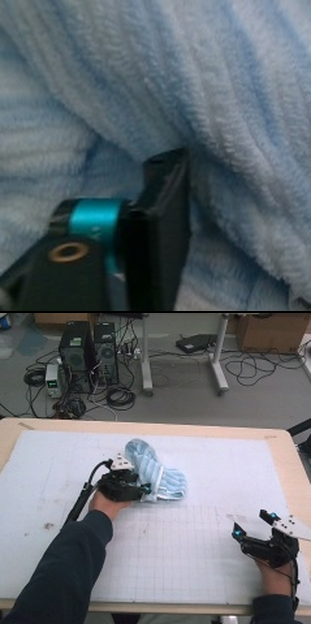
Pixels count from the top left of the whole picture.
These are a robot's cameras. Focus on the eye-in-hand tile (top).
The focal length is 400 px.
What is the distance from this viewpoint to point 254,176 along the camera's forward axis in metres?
0.088

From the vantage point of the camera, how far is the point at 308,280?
0.084m

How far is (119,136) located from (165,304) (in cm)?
4.5

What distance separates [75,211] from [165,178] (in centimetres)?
1.9

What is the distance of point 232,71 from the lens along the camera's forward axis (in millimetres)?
93

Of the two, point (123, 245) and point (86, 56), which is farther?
point (86, 56)

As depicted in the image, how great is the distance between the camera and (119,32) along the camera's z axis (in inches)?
3.75

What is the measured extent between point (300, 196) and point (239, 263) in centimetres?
2.2

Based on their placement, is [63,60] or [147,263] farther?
[63,60]

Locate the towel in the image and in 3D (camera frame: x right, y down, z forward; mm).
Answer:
[213, 80], at (14, -17, 92)

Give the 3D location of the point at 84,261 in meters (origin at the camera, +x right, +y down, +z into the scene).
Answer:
(-0.011, 0.017, 0.068)

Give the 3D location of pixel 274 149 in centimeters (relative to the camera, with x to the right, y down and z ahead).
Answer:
(2.8, -0.2, 9.1)

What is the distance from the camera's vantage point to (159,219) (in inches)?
2.87

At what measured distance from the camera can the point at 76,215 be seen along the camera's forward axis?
0.081 metres

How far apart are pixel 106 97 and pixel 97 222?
3.6cm

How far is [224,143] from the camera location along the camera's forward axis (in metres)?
0.090

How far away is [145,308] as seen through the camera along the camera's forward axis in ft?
0.248
